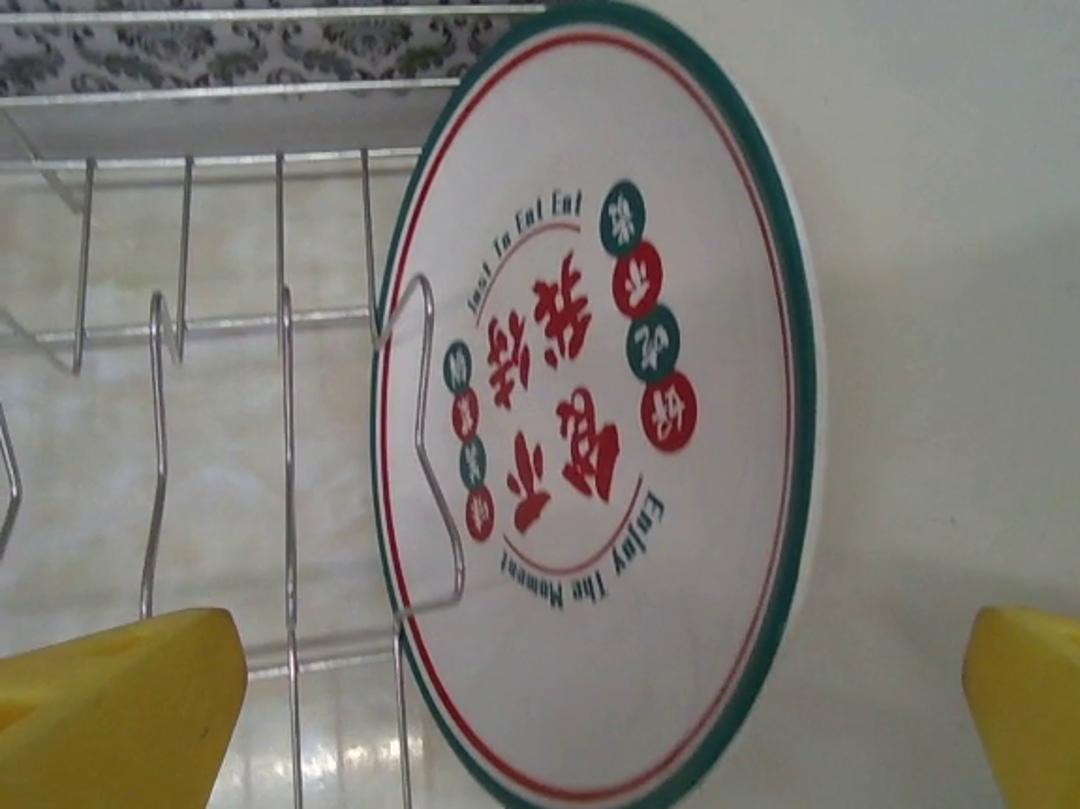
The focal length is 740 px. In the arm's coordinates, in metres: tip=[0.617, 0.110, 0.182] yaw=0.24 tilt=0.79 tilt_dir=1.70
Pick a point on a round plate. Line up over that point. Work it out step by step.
Round plate: at (598, 222)
Spot straight below the gripper: (565, 635)
Offset right in the picture: about 0.004 m
Offset up in the picture: about 0.084 m
Picture right, in the arm's axes = (cos(yaw), sin(yaw)) = (cos(0.24), sin(0.24)) = (0.971, 0.238)
Picture up, in the arm's axes = (-sin(yaw), cos(yaw)) = (-0.238, 0.971)
Move = offset right * picture right + offset up * picture up = 0.004 * (0.971, 0.238) + 0.084 * (-0.238, 0.971) = (-0.016, 0.083) m
New position = tip + move = (0.617, 0.110) + (-0.016, 0.083) = (0.601, 0.193) m
Distance to move = sqrt((-0.016)^2 + 0.083^2) = 0.085 m
Lined up to begin with (within 0.02 m)? 0.085 >= 0.02, so no
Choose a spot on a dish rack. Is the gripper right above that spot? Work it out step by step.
Dish rack: at (169, 329)
Spot straight below the gripper: (565, 635)
Offset right in the picture: about -0.136 m
Offset up in the picture: about 0.101 m
Picture right, in the arm's axes = (cos(yaw), sin(yaw)) = (cos(0.24), sin(0.24)) = (0.971, 0.238)
Picture up, in the arm's axes = (-sin(yaw), cos(yaw)) = (-0.238, 0.971)
Move = offset right * picture right + offset up * picture up = -0.136 * (0.971, 0.238) + 0.101 * (-0.238, 0.971) = (-0.156, 0.066) m
New position = tip + move = (0.617, 0.110) + (-0.156, 0.066) = (0.461, 0.176) m
Distance to move = sqrt((-0.156)^2 + 0.066^2) = 0.169 m
Lined up (within 0.02 m)? 0.169 >= 0.02, so no
